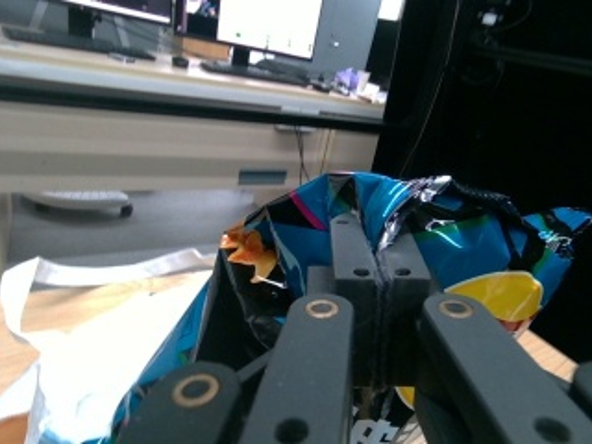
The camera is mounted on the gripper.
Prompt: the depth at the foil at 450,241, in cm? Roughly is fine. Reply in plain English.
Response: The camera is separated from the foil at 450,241 by 11 centimetres.

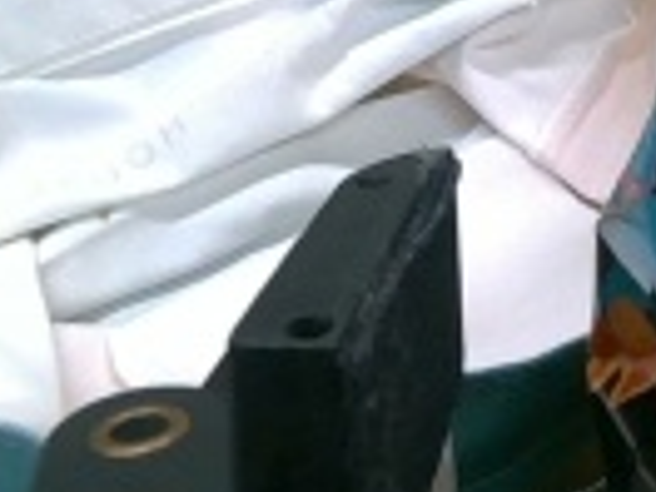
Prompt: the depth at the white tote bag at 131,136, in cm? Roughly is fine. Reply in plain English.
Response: The camera is separated from the white tote bag at 131,136 by 36 centimetres.

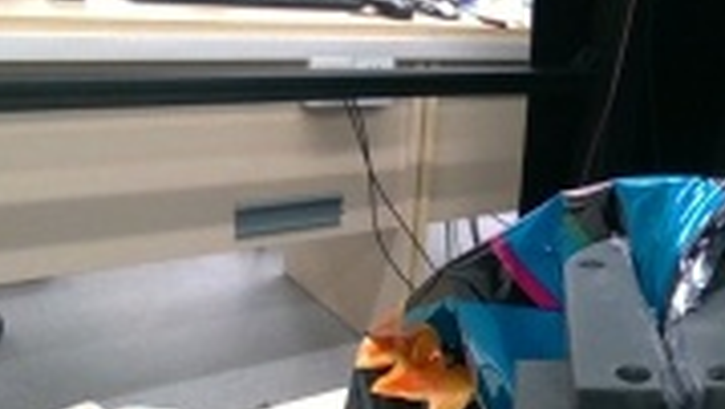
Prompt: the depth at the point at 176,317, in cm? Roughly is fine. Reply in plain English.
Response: The camera is separated from the point at 176,317 by 209 centimetres.

